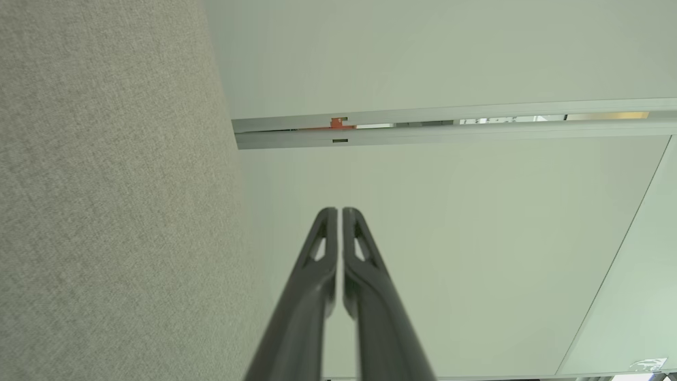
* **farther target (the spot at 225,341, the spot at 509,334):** spot at 509,334
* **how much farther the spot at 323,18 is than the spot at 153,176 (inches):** 15.8
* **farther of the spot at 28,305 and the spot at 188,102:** spot at 188,102
